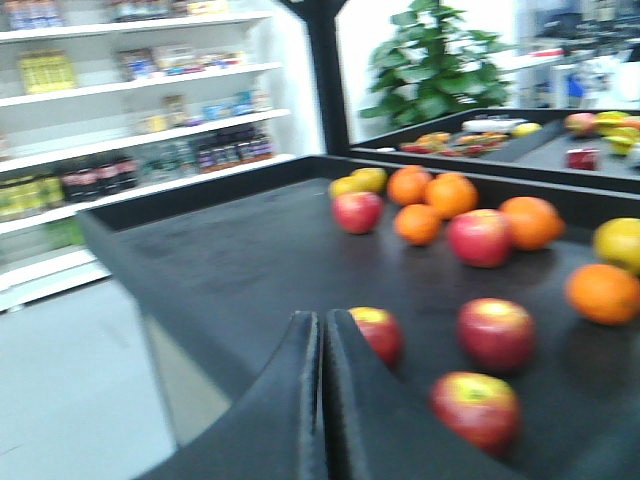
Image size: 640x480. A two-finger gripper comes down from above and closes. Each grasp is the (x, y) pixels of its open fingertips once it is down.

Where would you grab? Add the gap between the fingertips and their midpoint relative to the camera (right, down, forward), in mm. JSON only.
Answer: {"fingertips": [[453, 333], [540, 339]], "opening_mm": 90, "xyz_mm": [195, 123, 548]}

